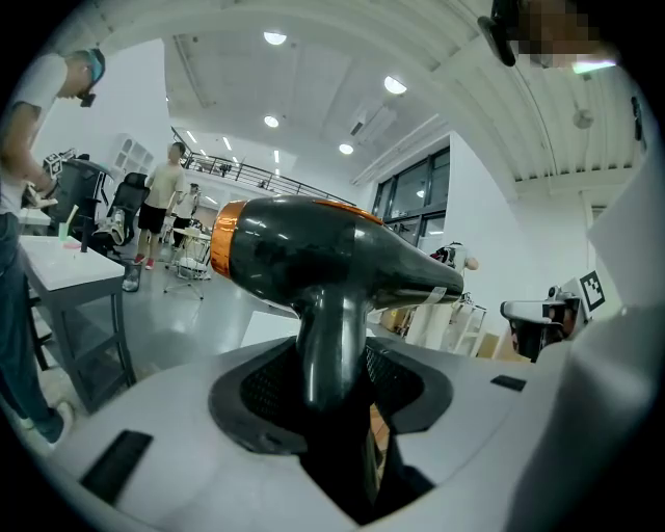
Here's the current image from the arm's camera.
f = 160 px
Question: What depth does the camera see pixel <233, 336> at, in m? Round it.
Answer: It's 1.07 meters away.

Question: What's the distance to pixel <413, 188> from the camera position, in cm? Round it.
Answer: The depth is 435 centimeters.

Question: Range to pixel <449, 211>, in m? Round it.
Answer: It's about 2.54 meters away.

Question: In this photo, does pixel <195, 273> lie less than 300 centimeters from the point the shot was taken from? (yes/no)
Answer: yes

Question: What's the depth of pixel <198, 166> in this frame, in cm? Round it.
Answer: Roughly 505 centimeters from the viewpoint.

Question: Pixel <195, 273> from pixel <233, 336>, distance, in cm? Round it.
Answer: It's about 144 centimeters.

